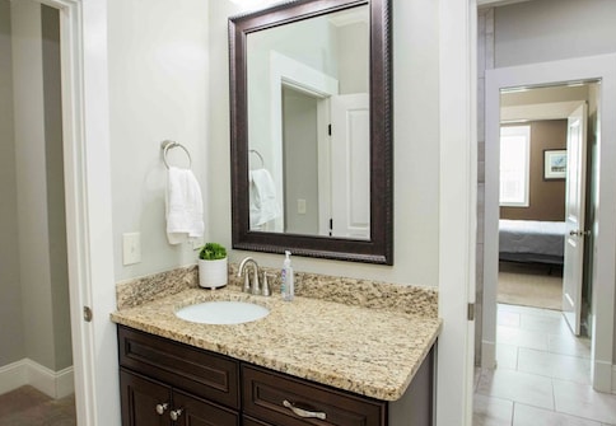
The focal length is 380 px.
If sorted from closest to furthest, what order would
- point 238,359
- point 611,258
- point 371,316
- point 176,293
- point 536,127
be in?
point 238,359 → point 371,316 → point 176,293 → point 611,258 → point 536,127

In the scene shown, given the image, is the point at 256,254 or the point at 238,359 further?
the point at 256,254

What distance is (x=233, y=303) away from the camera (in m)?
1.74

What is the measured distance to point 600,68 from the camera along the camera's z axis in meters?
2.40

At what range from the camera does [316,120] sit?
5.48 ft

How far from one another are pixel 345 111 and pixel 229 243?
0.86 meters

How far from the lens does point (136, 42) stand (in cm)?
156

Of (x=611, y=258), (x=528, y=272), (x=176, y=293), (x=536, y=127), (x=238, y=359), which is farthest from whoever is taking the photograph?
(x=536, y=127)

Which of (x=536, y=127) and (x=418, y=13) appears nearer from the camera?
(x=418, y=13)

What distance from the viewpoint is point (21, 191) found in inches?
103

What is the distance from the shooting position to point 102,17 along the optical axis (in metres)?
1.43

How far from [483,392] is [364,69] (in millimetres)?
2268

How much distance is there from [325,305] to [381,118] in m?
0.78

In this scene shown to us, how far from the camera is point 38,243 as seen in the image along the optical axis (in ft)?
8.32

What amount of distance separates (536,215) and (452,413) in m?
6.57

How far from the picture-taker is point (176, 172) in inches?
65.4

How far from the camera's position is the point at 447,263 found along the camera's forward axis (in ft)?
4.47

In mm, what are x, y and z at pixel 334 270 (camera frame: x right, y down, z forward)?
(112, 239, 1620)

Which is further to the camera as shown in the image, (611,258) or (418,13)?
(611,258)

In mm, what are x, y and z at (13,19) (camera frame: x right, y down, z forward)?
(-1937, -1276, 2514)

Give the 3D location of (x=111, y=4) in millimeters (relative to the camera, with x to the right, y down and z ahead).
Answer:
(-755, -805, 1460)

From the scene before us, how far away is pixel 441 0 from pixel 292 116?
2.47ft

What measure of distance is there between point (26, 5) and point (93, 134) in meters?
1.71
